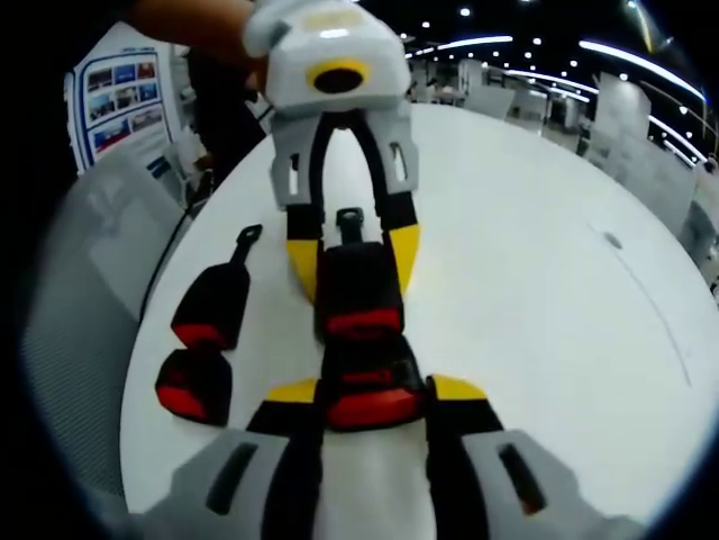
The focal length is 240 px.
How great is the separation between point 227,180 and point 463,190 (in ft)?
1.46

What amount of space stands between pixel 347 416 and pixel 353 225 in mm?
164

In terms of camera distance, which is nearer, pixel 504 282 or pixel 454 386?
pixel 454 386

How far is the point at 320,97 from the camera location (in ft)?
0.30

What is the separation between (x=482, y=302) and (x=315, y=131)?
16.1cm

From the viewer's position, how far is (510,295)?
16.3 centimetres

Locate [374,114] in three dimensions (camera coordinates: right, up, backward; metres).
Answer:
(0.004, 0.094, -0.115)

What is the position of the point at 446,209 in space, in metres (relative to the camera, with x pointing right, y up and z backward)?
(0.089, 0.075, -0.252)

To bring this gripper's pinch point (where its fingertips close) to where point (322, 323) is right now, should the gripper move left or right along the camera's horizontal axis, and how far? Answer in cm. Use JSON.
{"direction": "left", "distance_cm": 2.8}

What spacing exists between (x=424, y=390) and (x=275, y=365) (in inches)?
3.67

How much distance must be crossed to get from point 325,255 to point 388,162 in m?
0.08

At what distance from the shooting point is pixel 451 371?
0.13m

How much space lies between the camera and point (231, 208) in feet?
0.98

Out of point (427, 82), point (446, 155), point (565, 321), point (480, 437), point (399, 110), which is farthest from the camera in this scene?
point (427, 82)

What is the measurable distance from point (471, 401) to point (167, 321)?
0.24m

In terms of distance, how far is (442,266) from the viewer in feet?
0.62

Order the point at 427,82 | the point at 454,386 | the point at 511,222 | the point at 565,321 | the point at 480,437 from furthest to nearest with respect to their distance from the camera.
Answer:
the point at 427,82
the point at 511,222
the point at 565,321
the point at 454,386
the point at 480,437

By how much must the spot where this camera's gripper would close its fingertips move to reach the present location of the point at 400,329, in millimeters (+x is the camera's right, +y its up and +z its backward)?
(14, 32, -5)

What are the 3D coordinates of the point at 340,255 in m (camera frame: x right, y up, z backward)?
(-0.018, 0.014, -0.163)

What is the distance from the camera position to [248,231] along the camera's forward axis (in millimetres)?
236

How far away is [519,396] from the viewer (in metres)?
0.11

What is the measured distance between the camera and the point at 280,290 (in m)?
0.18

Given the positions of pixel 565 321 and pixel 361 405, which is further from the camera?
pixel 565 321

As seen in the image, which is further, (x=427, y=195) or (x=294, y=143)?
(x=427, y=195)

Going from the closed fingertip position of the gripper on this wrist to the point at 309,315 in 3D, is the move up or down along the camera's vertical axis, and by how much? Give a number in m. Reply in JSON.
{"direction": "up", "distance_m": 0.034}

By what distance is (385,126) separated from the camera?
0.12m

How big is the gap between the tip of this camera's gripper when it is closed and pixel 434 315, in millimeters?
62
